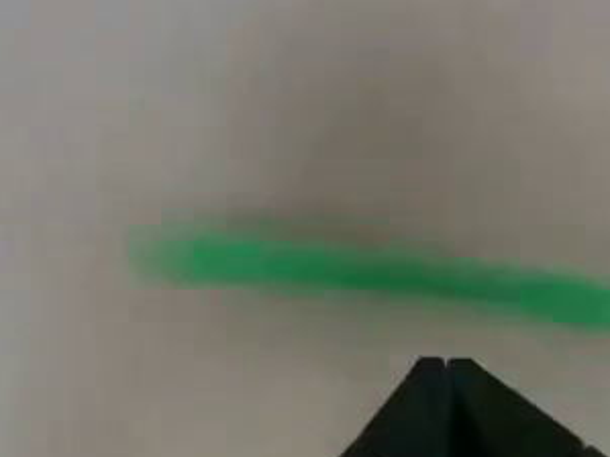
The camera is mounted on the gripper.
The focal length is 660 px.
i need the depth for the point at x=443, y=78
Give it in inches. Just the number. 4.2
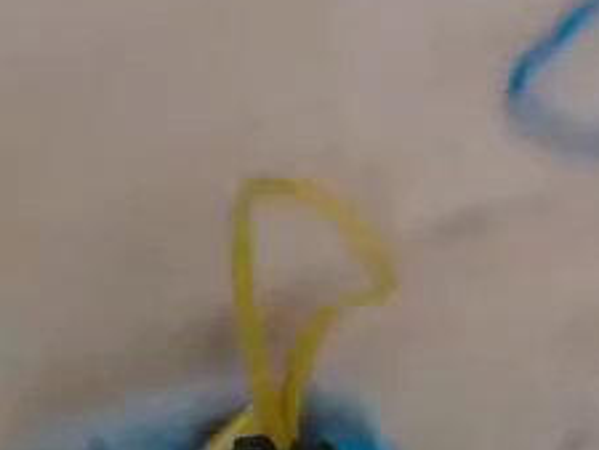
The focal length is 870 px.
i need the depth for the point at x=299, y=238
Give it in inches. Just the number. 11.6
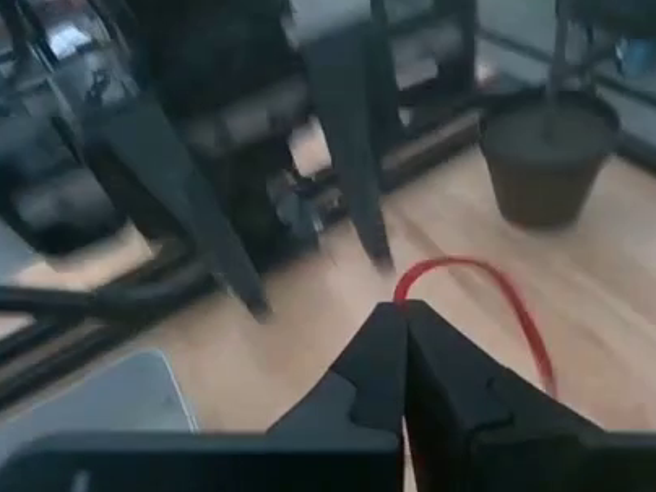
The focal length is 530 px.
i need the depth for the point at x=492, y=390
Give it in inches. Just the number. 2.7
